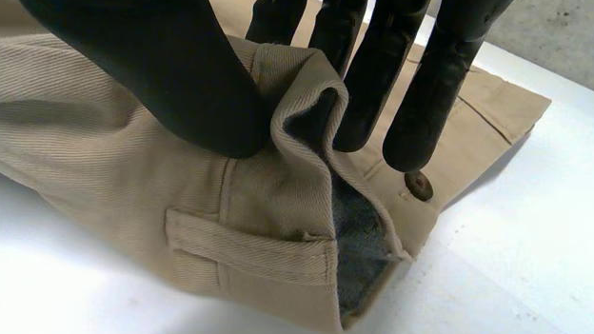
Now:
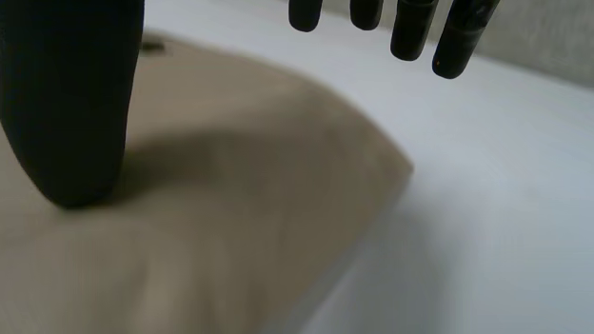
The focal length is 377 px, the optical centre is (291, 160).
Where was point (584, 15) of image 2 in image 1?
out of view
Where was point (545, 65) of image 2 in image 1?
[496, 35]
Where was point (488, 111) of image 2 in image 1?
hidden
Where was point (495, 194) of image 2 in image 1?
hidden
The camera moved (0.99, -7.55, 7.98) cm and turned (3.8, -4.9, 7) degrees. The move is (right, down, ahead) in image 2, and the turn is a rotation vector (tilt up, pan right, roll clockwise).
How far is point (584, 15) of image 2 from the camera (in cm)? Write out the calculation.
In image 1: out of view, so can't triangulate
Depth ~ 47.1 cm
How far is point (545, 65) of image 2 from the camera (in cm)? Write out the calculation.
In image 1: (496, 35)
Lens distortion: small
Without the rotation = (496, 35) rotated by (-3.8, 4.9, -7) degrees = (518, 30)
Parallax in y = 30 - 65 = -35 px
Pixels from centre = 30 - 160 = -130 px
Depth = (focal length * move down - pixels from centre * move ahead) / parallax = (377 * (-7.55) - (-130) * 7.98) / (-35) = (-2846.35 - (-1037.4)) / (-35) = -1808.95 / (-35) = 51.7 cm
